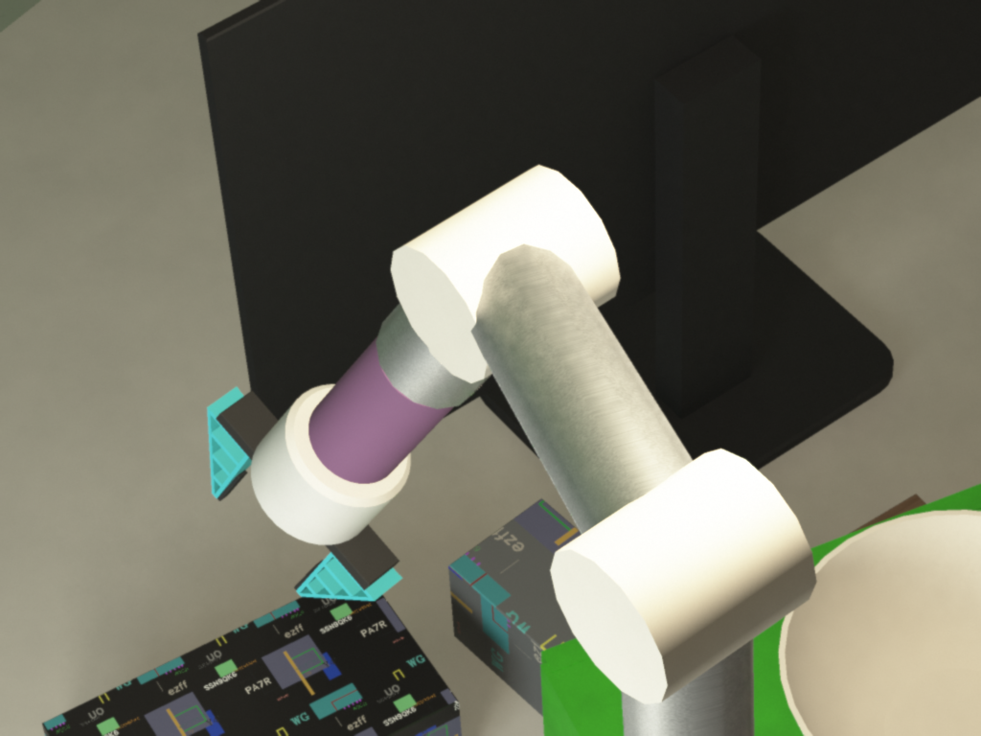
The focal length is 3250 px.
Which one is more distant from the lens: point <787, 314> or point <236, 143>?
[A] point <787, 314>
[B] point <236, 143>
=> [A]
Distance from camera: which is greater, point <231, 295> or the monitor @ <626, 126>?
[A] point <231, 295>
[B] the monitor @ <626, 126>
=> [A]
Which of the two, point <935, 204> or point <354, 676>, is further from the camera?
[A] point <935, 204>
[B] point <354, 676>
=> [A]
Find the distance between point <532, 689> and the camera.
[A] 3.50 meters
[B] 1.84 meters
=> [B]
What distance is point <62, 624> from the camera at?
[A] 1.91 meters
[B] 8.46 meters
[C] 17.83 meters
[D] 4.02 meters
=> [A]
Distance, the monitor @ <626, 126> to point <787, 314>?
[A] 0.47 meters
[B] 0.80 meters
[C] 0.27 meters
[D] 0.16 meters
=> [C]
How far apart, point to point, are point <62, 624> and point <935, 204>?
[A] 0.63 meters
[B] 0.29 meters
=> [A]
